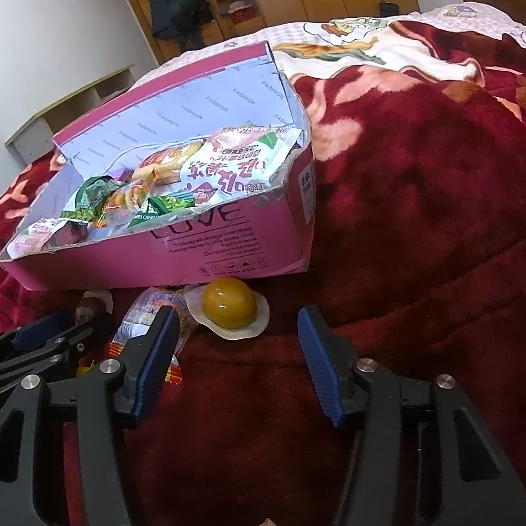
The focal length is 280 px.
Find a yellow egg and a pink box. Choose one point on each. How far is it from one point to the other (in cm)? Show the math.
Yellow egg: pixel (227, 302), depth ≈ 12.7 cm
Pink box: pixel (252, 236), depth ≈ 12.3 cm
Gap in the image plane ≈ 3.2 cm
Depth gap = 12.7 - 12.3 = 0.4 cm
Distance = √(gap in the image plane² + depth gap²) = √(3.2² + 0.4²) = 3.2 cm
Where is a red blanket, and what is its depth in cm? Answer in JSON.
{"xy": [460, 228], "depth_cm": 9.4}
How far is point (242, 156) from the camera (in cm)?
16.7
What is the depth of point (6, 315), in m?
0.212
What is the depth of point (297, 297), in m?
0.131
